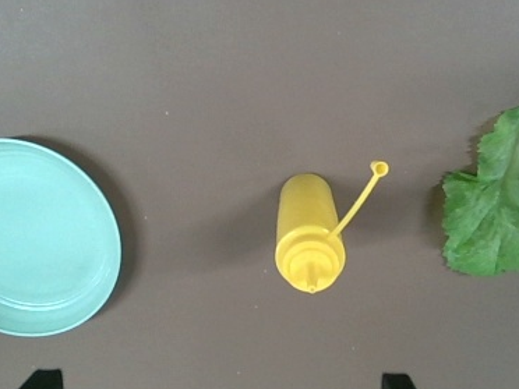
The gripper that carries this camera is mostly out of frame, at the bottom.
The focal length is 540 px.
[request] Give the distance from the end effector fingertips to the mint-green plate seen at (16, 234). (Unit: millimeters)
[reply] roughly 422 mm
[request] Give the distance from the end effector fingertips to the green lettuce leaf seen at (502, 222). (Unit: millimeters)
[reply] roughly 399 mm
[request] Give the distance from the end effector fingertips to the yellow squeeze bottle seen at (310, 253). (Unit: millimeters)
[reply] roughly 197 mm
